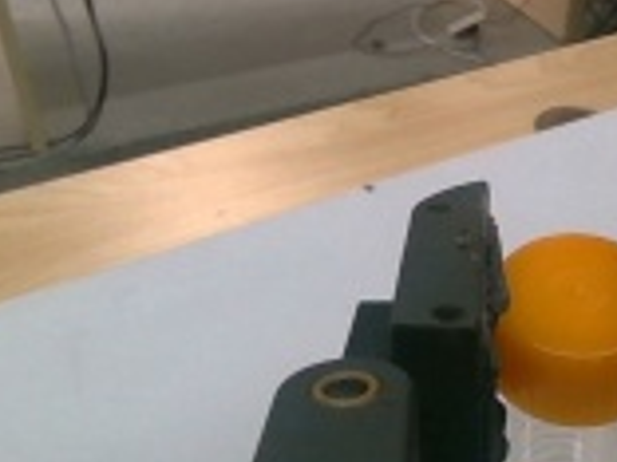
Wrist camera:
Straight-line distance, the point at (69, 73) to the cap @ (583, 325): 189.2 centimeters.
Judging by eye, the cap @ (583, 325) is 9.3 centimeters from the camera.
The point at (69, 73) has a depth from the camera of 188.7 centimeters.
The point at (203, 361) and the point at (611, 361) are 26.6 centimeters apart.
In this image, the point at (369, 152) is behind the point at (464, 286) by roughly 39.5 centimeters.
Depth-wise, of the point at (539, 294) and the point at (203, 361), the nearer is the point at (539, 294).
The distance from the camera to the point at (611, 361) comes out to 8.9 centimeters.
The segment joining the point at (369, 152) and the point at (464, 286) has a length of 39.9 centimeters.
